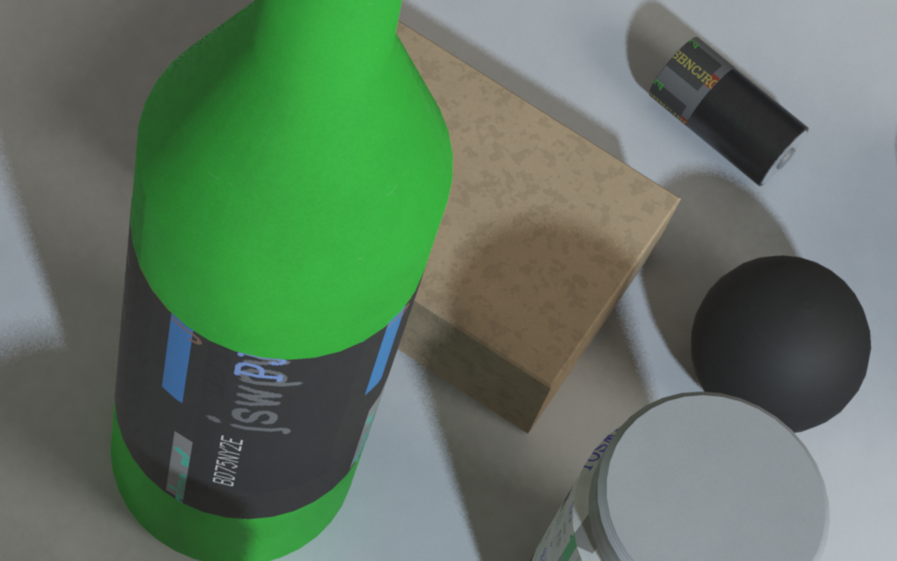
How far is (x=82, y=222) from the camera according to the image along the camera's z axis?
2.409 ft

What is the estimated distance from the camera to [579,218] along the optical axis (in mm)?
722

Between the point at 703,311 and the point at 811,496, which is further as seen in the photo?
the point at 703,311

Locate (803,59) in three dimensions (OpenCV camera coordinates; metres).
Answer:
(0.126, -0.079, 0.810)

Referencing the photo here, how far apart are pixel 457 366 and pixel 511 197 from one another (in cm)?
5.6

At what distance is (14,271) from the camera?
0.72 meters

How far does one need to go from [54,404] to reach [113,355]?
25 mm

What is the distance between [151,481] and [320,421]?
3.10 inches

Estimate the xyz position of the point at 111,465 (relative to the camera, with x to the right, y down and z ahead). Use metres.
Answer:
(-0.104, 0.057, 0.699)

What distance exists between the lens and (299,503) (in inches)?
25.80

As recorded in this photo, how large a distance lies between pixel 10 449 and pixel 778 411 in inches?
9.30

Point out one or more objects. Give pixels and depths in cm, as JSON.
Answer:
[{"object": "battery", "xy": [728, 111], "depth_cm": 76.6}]

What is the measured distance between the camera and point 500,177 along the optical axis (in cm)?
72.4

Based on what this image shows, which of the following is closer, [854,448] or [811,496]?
[811,496]

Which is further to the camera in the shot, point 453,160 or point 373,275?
point 453,160

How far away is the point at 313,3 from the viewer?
18.24 inches

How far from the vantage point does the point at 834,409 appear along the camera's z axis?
711mm

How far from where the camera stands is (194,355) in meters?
0.57
